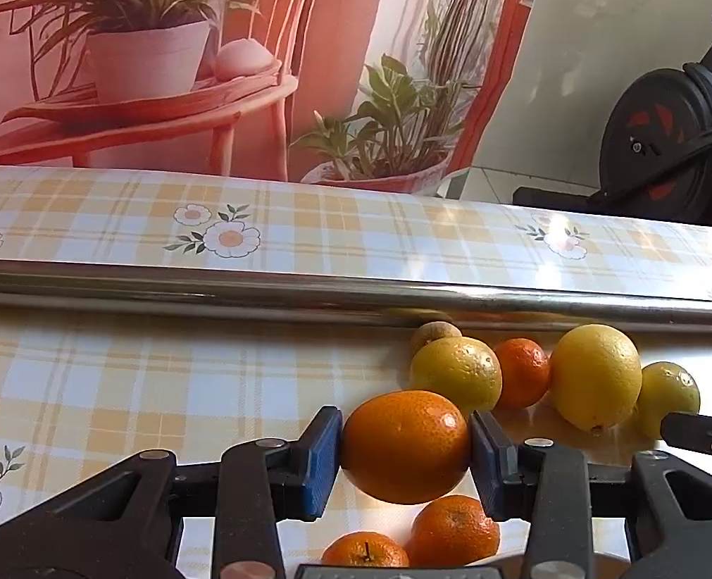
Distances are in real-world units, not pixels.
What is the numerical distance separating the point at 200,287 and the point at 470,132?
852mm

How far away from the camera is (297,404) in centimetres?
26.1

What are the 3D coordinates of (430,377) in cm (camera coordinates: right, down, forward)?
(3.5, 4.2, 24.6)

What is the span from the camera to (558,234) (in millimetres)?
430

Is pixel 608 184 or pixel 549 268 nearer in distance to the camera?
pixel 549 268

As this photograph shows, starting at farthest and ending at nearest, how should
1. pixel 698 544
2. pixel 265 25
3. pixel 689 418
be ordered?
pixel 265 25, pixel 689 418, pixel 698 544

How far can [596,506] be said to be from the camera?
0.089 metres

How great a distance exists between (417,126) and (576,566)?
873 millimetres

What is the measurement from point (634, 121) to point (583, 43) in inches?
10.40

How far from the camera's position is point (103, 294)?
26.5 centimetres

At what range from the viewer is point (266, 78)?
2.035 ft

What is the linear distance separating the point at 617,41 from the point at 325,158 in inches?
39.67

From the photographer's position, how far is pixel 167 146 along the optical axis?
57.6 centimetres

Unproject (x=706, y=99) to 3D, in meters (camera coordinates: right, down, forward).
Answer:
(0.783, -0.438, 0.943)

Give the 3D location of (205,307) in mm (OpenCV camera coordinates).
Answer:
(-81, 9, 277)

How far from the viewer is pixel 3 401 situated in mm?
223

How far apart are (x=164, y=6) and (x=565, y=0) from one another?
110.7 cm

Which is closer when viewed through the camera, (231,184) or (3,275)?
(3,275)

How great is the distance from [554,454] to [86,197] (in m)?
0.370

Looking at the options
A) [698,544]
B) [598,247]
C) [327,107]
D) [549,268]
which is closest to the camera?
[698,544]

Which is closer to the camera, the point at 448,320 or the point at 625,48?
the point at 448,320

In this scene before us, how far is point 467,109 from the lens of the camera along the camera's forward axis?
3.013 ft

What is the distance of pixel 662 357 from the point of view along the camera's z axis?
0.333 m
